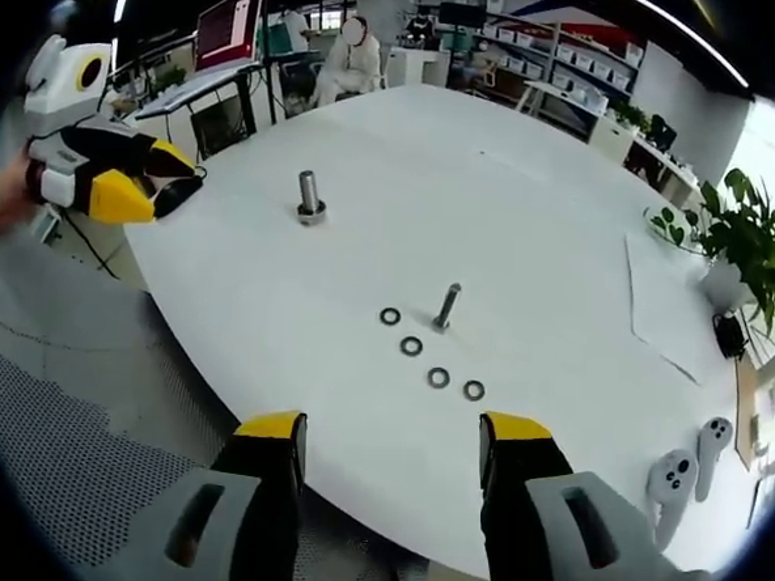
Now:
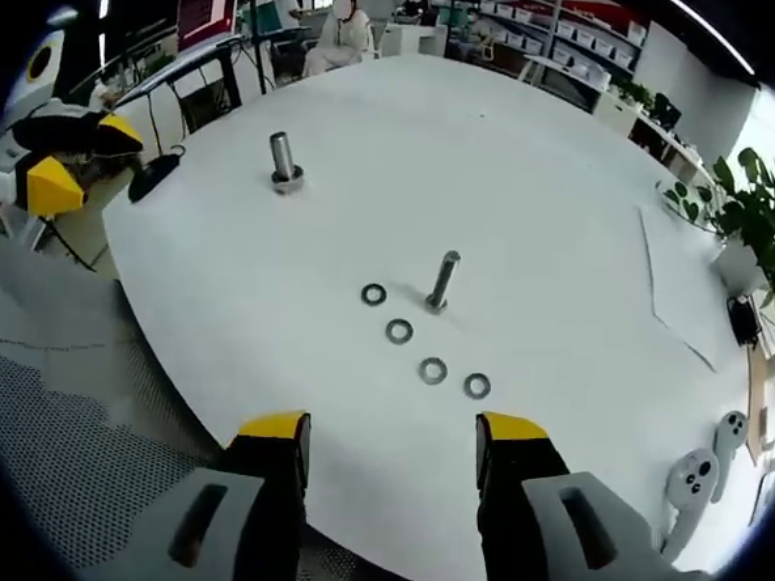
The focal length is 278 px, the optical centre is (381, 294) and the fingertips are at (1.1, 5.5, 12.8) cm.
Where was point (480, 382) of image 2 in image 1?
[476, 387]
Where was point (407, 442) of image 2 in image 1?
[417, 436]
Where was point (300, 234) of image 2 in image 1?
[324, 263]
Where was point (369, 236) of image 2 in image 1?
[384, 266]
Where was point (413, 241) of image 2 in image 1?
[421, 271]
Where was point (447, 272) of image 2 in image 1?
[451, 300]
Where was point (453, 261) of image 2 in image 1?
[456, 291]
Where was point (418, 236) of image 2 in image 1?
[426, 267]
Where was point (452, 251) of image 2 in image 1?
[455, 284]
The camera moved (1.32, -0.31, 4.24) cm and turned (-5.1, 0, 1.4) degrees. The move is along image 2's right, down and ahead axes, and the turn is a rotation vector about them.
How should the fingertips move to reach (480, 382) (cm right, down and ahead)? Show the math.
In image 1: (476, 387)
Lens distortion: too large to triangulate
Depth by eye ≈ 17.5 cm
Right of the camera ≈ 6.8 cm
Down from the camera ≈ 6.0 cm
From the fingertips = (right, down, depth) - fingertips = (6.8, 6.0, 17.5) - (1.1, 5.5, 12.8) = (5.7, 0.5, 4.7) cm
Between the fingers? no
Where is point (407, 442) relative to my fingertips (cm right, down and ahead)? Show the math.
In image 1: (417, 436)
Lens distortion: noticeable, but triangulation still works here
Corrected for the turn = (417, 436) rotated by (5.1, 0, -1.4) degrees = (419, 405)
Parallax in y = 405 - 442 = -37 px
Pixels from centre = 405 - 294 = 111 px
Depth = (focal length × move down - pixels from centre × move ahead) / parallax = (278 × (-0.31) - 111 × 4.24) / (-37) = (-86.18 - 470.64) / (-37) = -556.82 / (-37) = 15.0 cm
Right of the camera ≈ 1.6 cm
Down from the camera ≈ 8.9 cm
From the fingertips = (right, down, depth) - fingertips = (1.6, 8.9, 15.0) - (1.1, 5.5, 12.8) = (0.5, 3.4, 2.2) cm
Between the fingers? no
